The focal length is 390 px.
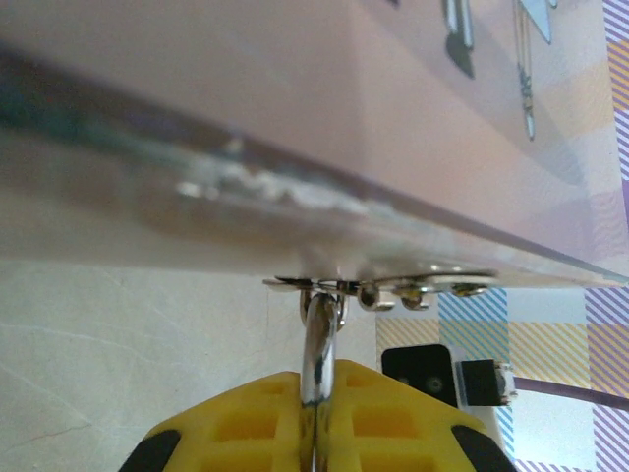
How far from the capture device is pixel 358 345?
1.394 ft

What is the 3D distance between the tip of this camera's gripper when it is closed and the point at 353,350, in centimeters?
32.9

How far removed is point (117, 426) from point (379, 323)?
0.469 meters

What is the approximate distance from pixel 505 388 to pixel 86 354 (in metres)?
0.198

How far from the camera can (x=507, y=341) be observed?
1.656 feet

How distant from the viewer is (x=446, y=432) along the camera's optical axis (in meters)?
0.060

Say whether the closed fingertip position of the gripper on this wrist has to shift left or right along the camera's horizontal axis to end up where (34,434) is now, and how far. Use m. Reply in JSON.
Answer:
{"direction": "left", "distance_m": 0.080}

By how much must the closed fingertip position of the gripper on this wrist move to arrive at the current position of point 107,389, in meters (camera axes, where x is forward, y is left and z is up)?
(0.040, 0.071, -0.018)

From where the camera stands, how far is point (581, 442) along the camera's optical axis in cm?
46.7

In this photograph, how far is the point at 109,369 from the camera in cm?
13.3

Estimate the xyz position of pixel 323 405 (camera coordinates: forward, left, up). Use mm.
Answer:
(68, -3, -30)

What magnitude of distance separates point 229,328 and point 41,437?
0.320 feet

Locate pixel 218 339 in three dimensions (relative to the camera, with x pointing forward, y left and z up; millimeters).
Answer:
(192, 45, -51)

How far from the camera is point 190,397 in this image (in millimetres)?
171

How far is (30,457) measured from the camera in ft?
0.358

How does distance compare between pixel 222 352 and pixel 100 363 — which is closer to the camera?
pixel 100 363

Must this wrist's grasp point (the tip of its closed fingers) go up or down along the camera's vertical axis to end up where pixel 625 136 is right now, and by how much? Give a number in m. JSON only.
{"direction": "up", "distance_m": 0.159}

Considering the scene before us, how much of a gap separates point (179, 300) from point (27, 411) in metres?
0.067

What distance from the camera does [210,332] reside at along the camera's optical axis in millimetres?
186

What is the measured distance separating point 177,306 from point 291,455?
0.123 metres

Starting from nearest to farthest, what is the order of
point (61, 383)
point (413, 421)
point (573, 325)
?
point (413, 421) < point (61, 383) < point (573, 325)

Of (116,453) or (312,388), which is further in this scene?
(116,453)

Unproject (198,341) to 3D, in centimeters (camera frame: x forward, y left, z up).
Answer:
(17.8, 5.1, -4.8)

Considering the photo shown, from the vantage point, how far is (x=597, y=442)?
0.462 meters

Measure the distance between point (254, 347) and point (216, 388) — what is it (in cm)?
3.8

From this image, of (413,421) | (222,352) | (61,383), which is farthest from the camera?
(222,352)

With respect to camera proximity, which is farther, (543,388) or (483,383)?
(543,388)
